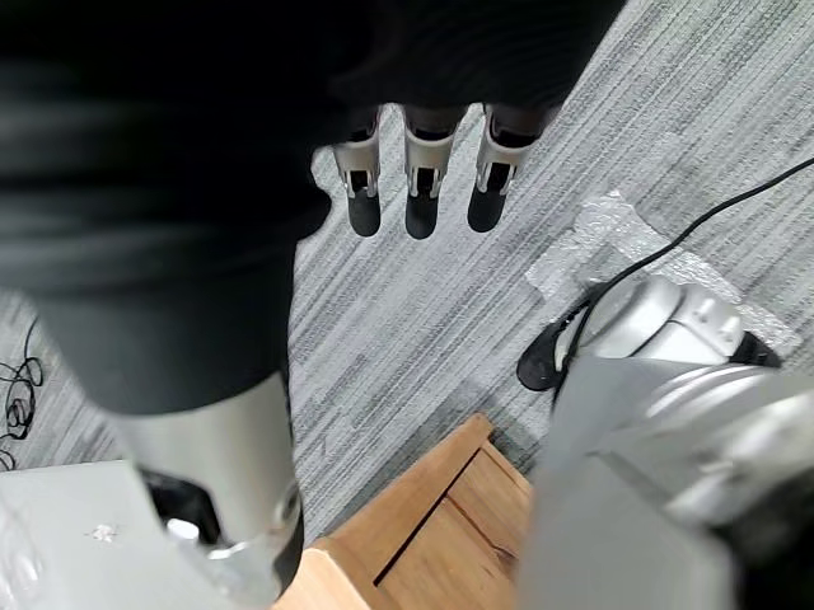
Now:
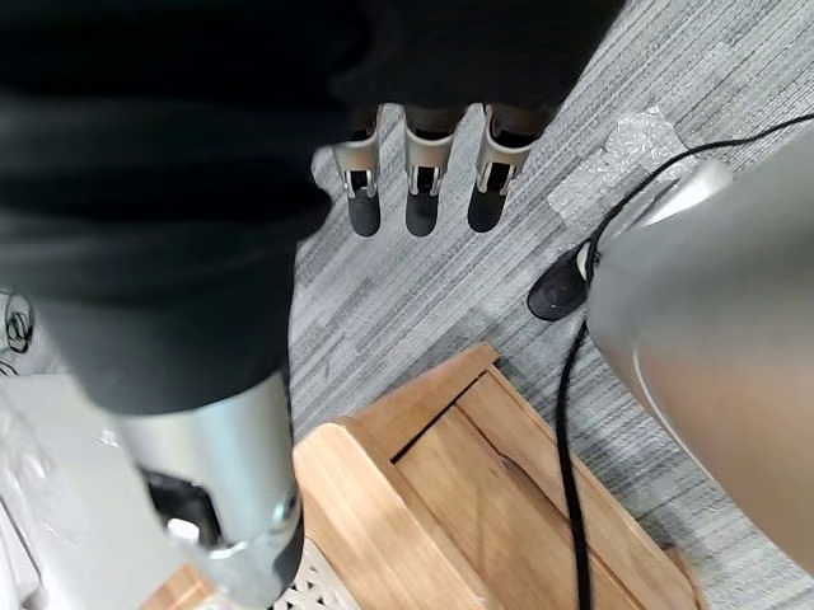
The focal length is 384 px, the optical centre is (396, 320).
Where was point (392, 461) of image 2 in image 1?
[375, 583]
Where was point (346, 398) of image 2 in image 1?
[344, 476]
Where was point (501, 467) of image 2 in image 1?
[496, 562]
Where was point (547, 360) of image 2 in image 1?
[541, 430]
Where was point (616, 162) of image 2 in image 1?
[585, 240]
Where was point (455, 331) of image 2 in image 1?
[449, 403]
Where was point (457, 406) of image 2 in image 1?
[448, 497]
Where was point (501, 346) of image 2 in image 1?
[495, 417]
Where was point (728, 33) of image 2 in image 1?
[674, 123]
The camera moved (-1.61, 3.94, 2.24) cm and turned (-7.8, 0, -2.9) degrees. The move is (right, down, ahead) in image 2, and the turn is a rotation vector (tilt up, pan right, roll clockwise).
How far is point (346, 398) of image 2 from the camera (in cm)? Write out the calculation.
In image 1: (344, 476)
Lens distortion: small
With the camera's turn undone = (344, 476) rotated by (7.8, 0, 2.9) degrees = (340, 415)
Disparity in y = 415 − 398 = 17 px
Pixels from centre = 415 − 320 = 95 px
Depth = (focal length × move down − pixels from centre × move ahead) ÷ disparity = (384 × 3.94 − 95 × 2.24) ÷ 17 = (1512.96 − 212.8) ÷ 17 = 1300.16 ÷ 17 = 76.5 cm
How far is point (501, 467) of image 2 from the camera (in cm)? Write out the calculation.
In image 1: (496, 562)
Lens distortion: small
With the camera's turn undone = (496, 562) rotated by (7.8, 0, 2.9) degrees = (479, 499)
Disparity in y = 499 − 467 = 32 px
Pixels from centre = 499 − 320 = 179 px
Depth = (focal length × move down − pixels from centre × move ahead) ÷ disparity = (384 × 3.94 − 179 × 2.24) ÷ 32 = (1512.96 − 400.96) ÷ 32 = 1112 ÷ 32 = 34.8 cm
